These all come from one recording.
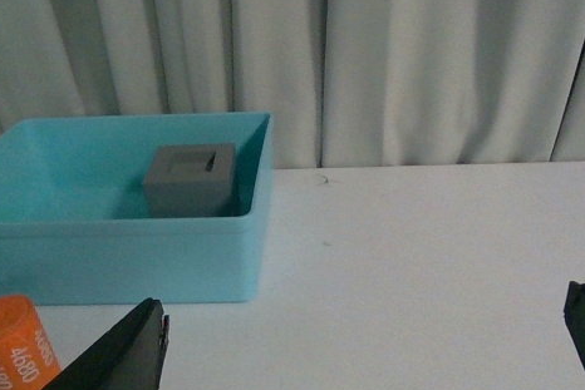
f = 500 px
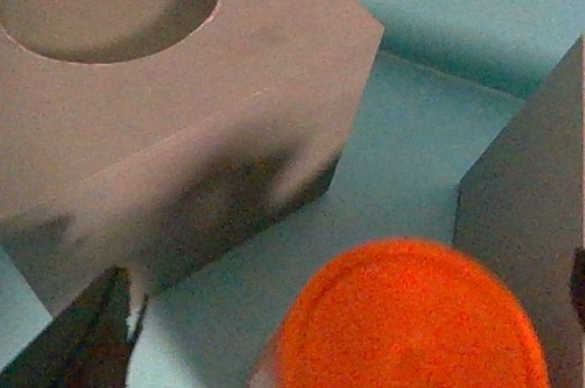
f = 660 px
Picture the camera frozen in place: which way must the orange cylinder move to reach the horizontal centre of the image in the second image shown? Left
